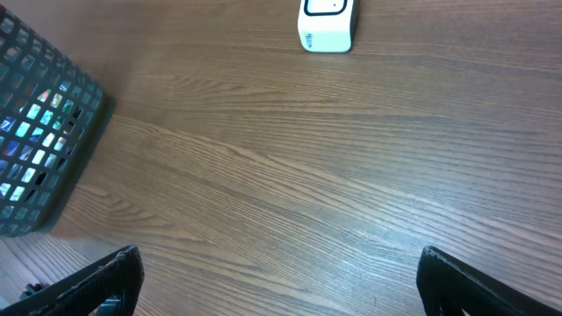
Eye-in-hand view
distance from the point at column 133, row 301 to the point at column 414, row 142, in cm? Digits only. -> 39.6
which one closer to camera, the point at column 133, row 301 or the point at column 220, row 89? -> point at column 133, row 301
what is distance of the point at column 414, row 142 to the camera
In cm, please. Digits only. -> 40.0
